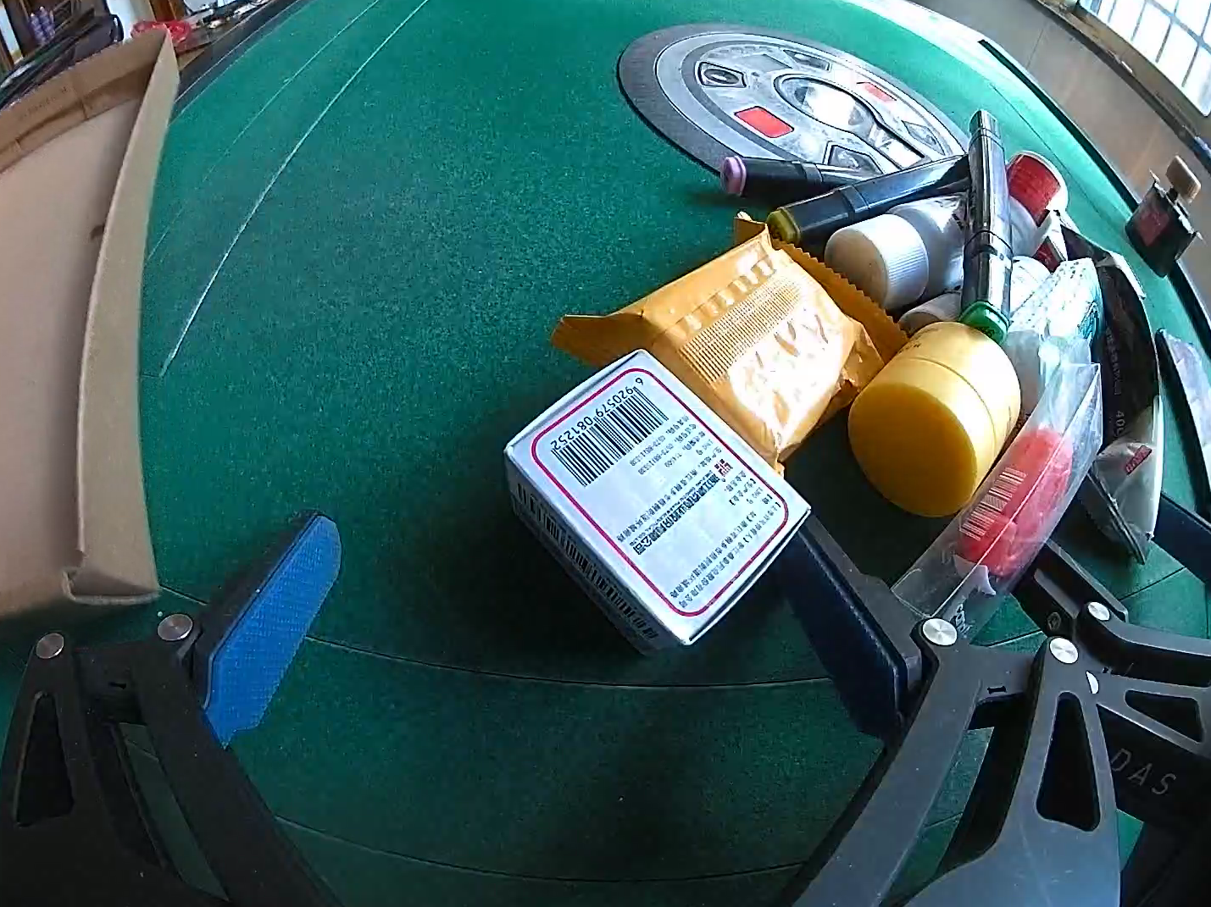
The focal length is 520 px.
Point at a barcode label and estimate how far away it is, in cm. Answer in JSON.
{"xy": [622, 424], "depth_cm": 9.5}
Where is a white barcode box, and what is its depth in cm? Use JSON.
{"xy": [631, 482], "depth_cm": 8.9}
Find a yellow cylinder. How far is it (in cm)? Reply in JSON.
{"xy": [928, 428], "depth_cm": 9.8}
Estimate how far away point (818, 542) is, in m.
0.092
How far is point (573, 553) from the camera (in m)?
0.094
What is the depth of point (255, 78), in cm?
25.5
